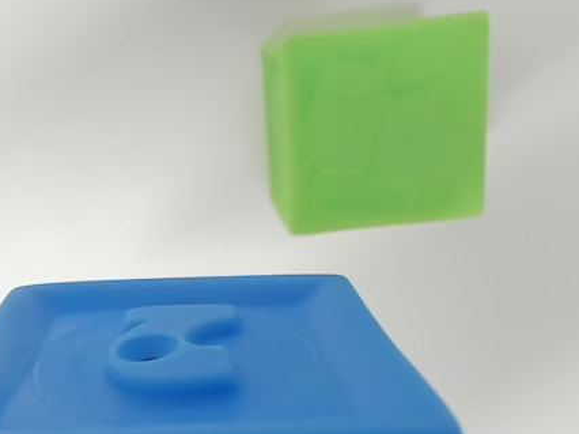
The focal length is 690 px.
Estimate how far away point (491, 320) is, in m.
0.26
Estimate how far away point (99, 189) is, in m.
0.25
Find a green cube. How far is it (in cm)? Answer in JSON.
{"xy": [377, 109], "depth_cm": 18.9}
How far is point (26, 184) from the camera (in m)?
0.25
